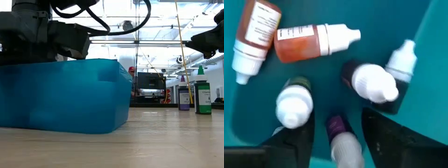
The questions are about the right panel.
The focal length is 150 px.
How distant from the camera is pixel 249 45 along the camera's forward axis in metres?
0.077

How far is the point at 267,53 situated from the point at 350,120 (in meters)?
0.076

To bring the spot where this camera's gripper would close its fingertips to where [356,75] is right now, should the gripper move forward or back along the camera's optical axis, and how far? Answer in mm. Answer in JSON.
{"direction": "back", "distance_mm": 34}

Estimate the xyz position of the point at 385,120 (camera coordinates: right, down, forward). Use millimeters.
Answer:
(26, 20, 83)

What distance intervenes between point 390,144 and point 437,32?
8.9 cm

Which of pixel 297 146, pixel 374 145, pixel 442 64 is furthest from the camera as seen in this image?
pixel 442 64

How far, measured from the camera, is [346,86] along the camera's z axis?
0.109 metres

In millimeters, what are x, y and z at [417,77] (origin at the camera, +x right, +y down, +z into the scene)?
(60, -5, 118)

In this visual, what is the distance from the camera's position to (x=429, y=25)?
0.109 metres

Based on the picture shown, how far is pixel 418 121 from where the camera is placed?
129 millimetres

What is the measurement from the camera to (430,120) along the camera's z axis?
0.430 feet

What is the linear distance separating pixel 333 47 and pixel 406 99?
75mm

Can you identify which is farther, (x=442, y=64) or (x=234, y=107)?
(x=442, y=64)

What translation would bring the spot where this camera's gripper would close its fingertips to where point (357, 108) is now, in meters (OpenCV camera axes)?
(0.016, -0.001, 0.006)

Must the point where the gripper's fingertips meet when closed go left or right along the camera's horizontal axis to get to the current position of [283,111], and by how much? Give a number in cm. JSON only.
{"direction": "left", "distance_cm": 2.3}

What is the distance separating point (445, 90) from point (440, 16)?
0.185 feet

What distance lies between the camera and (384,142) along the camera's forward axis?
75 millimetres

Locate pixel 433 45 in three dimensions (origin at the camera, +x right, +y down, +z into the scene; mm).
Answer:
(69, -27, 114)

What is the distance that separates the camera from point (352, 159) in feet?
0.241

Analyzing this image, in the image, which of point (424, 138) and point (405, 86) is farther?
point (405, 86)

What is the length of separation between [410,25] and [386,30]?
0.057ft

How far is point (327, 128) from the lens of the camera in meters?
0.103

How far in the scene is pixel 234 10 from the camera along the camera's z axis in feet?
0.276

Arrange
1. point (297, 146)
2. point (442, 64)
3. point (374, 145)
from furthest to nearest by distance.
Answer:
point (442, 64), point (374, 145), point (297, 146)

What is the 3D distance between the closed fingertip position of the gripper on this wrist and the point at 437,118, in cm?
8.8

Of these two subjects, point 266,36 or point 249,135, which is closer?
point 266,36

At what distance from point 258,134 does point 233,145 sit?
0.82 inches
